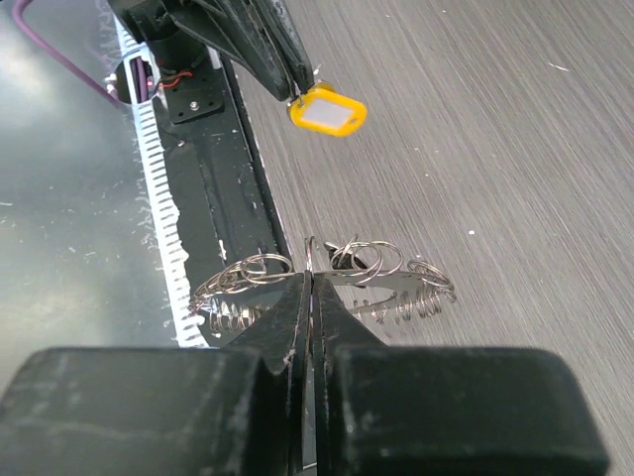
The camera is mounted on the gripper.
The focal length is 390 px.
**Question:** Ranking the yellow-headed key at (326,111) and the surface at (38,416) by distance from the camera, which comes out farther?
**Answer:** the yellow-headed key at (326,111)

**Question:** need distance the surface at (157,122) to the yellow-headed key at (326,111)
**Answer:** about 15.2 inches

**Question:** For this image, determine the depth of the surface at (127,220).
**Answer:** about 17.7 inches

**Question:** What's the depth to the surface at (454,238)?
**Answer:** about 15.9 inches

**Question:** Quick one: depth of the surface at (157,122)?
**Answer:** about 19.3 inches

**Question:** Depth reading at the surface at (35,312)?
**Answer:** about 16.8 inches

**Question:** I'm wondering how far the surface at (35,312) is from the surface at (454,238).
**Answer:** about 18.3 inches

